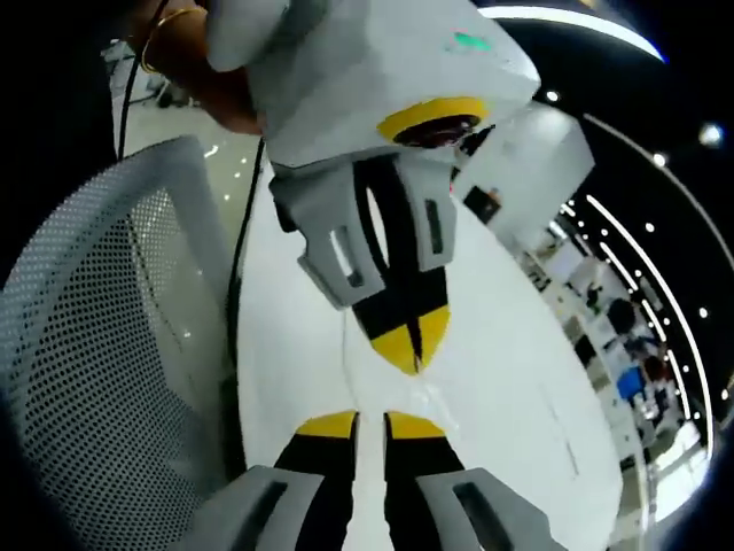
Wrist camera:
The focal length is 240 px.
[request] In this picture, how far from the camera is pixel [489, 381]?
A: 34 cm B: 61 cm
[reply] A
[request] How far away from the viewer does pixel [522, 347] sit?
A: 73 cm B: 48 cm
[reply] B
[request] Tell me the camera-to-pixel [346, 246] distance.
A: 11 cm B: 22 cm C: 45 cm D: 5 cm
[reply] A
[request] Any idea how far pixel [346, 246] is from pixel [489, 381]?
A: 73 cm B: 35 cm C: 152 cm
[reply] B
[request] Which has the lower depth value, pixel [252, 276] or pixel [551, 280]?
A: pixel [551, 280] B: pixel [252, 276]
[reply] B
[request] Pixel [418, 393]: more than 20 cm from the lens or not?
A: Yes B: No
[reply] A
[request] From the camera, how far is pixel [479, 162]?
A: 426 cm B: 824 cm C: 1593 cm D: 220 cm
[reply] D
